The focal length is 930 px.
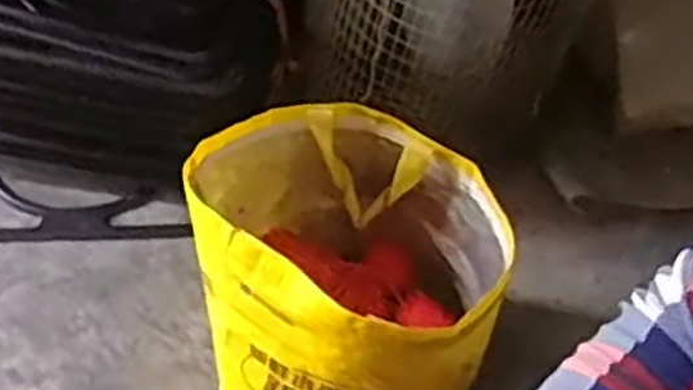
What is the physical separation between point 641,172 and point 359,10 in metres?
0.390

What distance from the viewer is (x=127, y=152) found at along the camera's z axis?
3.329 ft

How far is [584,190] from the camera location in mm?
1025

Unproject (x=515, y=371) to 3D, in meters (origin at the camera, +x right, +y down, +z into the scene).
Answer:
(0.161, 0.168, 0.929)

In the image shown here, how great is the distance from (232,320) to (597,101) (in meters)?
0.476

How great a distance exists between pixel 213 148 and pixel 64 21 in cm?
26.3

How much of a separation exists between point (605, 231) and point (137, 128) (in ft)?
1.669

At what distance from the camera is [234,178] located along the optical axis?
2.739 feet

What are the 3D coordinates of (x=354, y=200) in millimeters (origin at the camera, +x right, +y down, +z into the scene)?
(7, 4, 880)

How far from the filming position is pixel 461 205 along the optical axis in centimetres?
80.9

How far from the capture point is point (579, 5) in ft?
3.071

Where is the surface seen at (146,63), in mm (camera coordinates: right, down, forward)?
(-197, -129, 895)

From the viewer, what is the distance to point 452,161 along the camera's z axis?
784 mm

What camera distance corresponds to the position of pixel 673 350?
0.413 m

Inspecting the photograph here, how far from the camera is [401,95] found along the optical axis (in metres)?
0.970

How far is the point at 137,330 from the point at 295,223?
7.81 inches

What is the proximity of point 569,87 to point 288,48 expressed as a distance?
0.305 metres

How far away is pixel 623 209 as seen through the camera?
3.377ft
